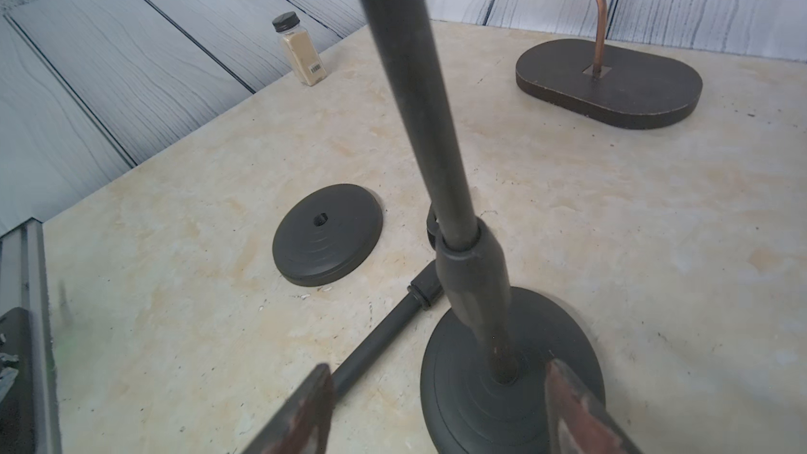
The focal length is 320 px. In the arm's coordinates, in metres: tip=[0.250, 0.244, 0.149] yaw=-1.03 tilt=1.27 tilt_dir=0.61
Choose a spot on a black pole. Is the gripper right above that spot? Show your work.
Black pole: at (414, 77)
Spot straight below the gripper: (486, 443)
Gap right in the picture ≈ 0.010 m (measured in the arm's xy plane; from this camera angle, the point appears left of the landing spot)
Gap up in the picture ≈ 0.029 m
Picture right, in the arm's axes = (cos(yaw), sin(yaw)) = (cos(-1.03), sin(-1.03)) = (0.515, -0.857)
Picture up, in the arm's axes = (-sin(yaw), cos(yaw)) = (0.857, 0.515)
Move = gap right · picture right + gap up · picture up = 0.010 · (0.515, -0.857) + 0.029 · (0.857, 0.515) = (0.030, 0.006) m
Goal = tip + move = (0.250, 0.244) + (0.030, 0.006) = (0.280, 0.250) m
Distance to move = √(0.030² + 0.006²) = 0.031 m
Lined up (within 0.02 m)? 0.031 ≥ 0.02, so no
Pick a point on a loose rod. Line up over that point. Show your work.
Loose rod: at (383, 337)
Spot straight below the gripper: (486, 443)
Gap right in the picture ≈ -0.070 m
Gap up in the picture ≈ 0.063 m
Picture right, in the arm's axes = (cos(yaw), sin(yaw)) = (cos(-1.03), sin(-1.03)) = (0.515, -0.857)
Picture up, in the arm's axes = (-sin(yaw), cos(yaw)) = (0.857, 0.515)
Move = gap right · picture right + gap up · picture up = -0.070 · (0.515, -0.857) + 0.063 · (0.857, 0.515) = (0.018, 0.092) m
Goal = tip + move = (0.250, 0.244) + (0.018, 0.092) = (0.268, 0.336) m
Distance to move = √(0.018² + 0.092²) = 0.094 m
Lined up already (within 0.02 m)? 0.094 ≥ 0.02, so no
